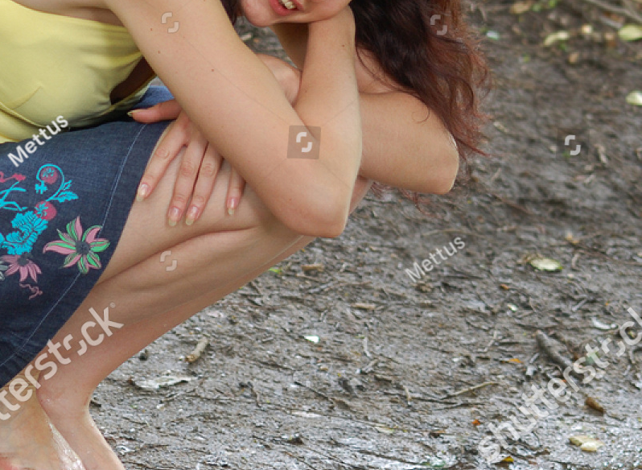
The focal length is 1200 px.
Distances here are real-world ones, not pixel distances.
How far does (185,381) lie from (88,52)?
124 centimetres

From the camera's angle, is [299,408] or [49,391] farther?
[299,408]

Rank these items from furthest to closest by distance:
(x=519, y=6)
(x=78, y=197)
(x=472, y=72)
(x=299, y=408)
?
(x=519, y=6)
(x=299, y=408)
(x=472, y=72)
(x=78, y=197)

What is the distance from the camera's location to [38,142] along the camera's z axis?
6.96 feet

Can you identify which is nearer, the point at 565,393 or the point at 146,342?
the point at 146,342

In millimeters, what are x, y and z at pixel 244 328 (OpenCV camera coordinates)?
(-216, 265, 3405)

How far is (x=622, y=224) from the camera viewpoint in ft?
13.9

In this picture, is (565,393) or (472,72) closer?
(472,72)

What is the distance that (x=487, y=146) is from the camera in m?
4.50

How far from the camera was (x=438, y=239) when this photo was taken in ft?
13.2

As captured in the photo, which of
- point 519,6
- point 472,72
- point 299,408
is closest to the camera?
point 472,72

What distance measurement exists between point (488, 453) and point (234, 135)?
1328 millimetres

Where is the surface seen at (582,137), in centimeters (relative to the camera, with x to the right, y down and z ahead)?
(101, -38, 464)

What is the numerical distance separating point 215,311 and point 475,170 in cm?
135

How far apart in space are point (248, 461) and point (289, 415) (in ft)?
0.84

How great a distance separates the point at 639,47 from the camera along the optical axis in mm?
5184

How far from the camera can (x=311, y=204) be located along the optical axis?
2067 mm

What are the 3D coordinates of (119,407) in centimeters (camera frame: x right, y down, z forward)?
(-50, 43, 299)

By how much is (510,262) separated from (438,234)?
26 cm

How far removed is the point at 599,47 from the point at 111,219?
11.6 ft

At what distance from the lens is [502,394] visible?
327cm

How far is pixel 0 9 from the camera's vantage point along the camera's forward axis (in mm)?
2023

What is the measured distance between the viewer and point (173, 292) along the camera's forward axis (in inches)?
87.3
